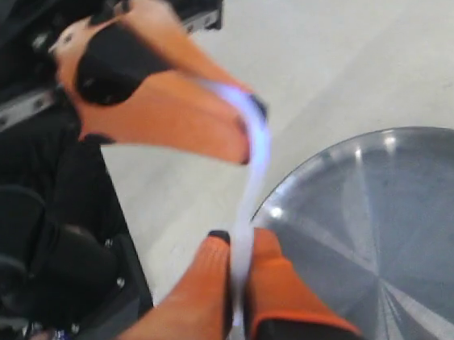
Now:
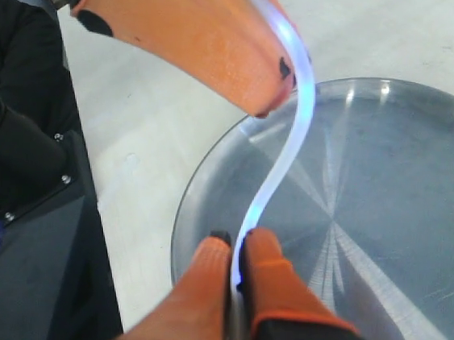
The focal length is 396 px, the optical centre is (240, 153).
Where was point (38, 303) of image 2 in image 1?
out of view
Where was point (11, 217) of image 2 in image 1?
[77, 328]
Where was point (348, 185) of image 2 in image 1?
[385, 239]
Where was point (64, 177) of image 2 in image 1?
[118, 281]
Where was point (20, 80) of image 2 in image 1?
[70, 195]
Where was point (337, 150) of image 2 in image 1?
[366, 205]
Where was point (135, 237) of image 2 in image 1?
hidden
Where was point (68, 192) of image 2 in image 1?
[124, 294]
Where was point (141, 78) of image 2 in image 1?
[174, 172]
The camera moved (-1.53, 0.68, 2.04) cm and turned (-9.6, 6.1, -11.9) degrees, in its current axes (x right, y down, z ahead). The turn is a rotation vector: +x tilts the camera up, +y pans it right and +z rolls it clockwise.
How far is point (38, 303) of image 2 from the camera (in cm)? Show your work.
Same point in image 1: out of view, so can't triangulate
Depth ≈ 32.1 cm
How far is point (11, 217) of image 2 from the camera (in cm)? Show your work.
Same point in image 1: (77, 328)
Lens distortion: small
Without the rotation = (77, 328) rotated by (9.6, -6.1, 11.9) degrees = (9, 220)
Shift in y = 220 - 217 = 3 px, too small to triangulate
Depth ≈ 39.3 cm
